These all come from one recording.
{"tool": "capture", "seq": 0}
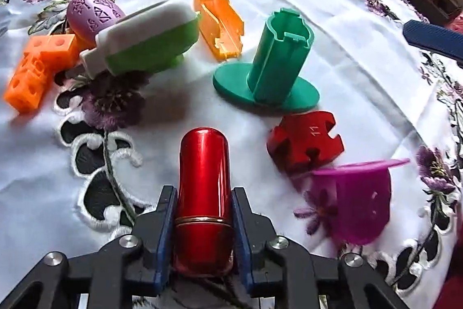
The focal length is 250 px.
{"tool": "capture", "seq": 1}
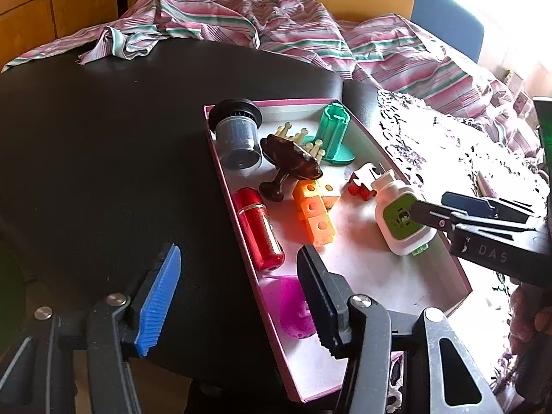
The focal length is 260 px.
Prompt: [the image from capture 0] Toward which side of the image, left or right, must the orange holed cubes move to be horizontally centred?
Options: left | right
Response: right

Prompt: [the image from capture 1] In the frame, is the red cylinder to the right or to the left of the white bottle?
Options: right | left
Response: left

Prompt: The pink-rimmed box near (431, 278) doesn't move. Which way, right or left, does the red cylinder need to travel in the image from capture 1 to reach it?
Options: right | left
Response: right

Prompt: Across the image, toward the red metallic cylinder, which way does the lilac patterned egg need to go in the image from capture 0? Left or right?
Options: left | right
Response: right

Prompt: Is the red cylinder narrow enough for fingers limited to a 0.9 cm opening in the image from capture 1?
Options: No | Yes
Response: No

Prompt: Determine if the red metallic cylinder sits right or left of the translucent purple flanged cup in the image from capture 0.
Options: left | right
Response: left

